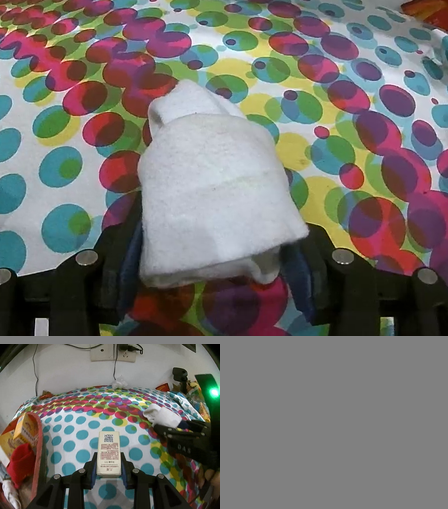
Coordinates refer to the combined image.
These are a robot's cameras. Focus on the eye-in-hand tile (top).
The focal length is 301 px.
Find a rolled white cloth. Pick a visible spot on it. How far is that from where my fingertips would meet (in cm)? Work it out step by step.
Where the fingertips would meet: pixel (214, 206), depth ≈ 12.9 cm
Rolled white cloth: pixel (212, 182), depth ≈ 8.7 cm
Ahead = object depth - fingertip depth = 8.7 - 12.9 = -4.2 cm
Right of the fingertips ≈ -0.1 cm
Down from the fingertips ≈ -1.9 cm
Straight-line distance = √(ahead² + right² + down²) = √((-4.2)² + (-0.1)² + (-1.9)²) = 4.6 cm
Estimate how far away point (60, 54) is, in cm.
19.6
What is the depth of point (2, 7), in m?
0.253
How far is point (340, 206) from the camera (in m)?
0.127
